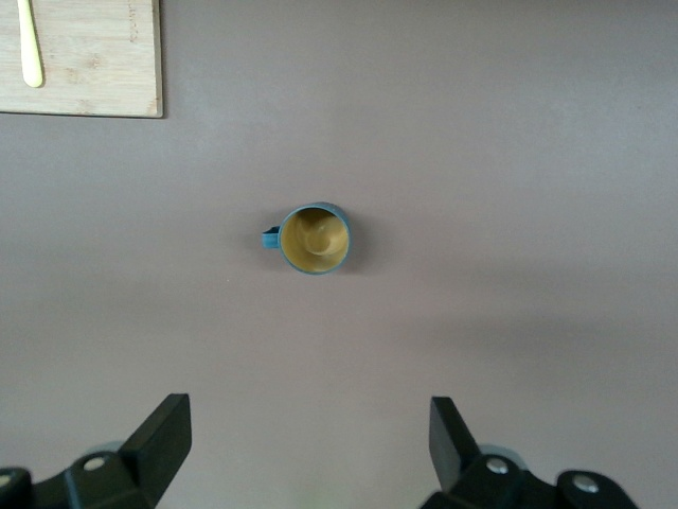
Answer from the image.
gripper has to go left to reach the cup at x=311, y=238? yes
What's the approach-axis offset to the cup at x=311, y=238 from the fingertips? approximately 40.9 centimeters
